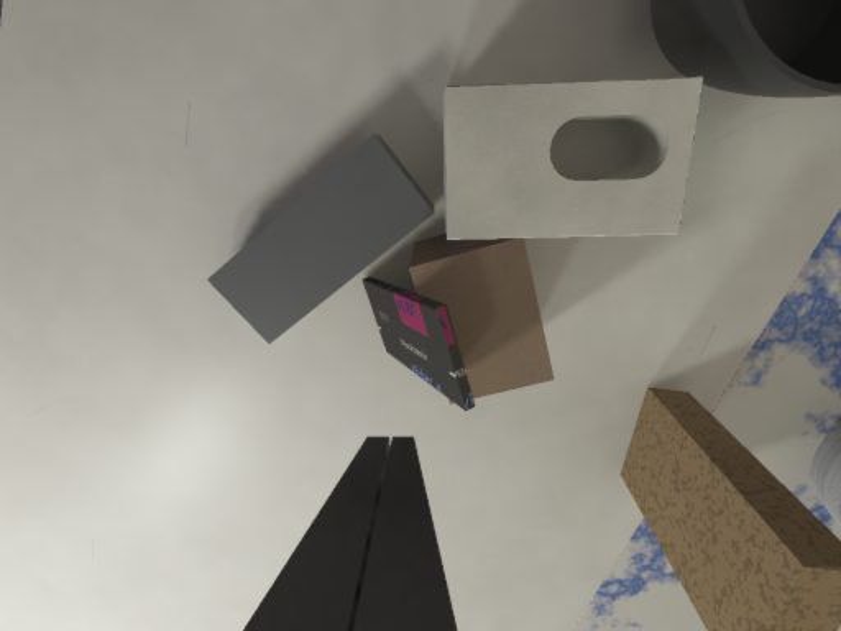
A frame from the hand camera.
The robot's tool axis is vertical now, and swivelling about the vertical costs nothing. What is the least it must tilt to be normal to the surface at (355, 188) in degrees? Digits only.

0

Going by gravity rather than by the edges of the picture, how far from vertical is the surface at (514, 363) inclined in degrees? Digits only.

90

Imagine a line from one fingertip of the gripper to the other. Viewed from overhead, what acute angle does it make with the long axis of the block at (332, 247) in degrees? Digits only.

38

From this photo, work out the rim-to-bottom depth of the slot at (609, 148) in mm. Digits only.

31

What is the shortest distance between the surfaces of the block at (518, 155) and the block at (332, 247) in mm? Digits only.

5

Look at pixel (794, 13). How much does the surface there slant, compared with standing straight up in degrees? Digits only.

90

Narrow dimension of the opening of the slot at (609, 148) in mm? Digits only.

22

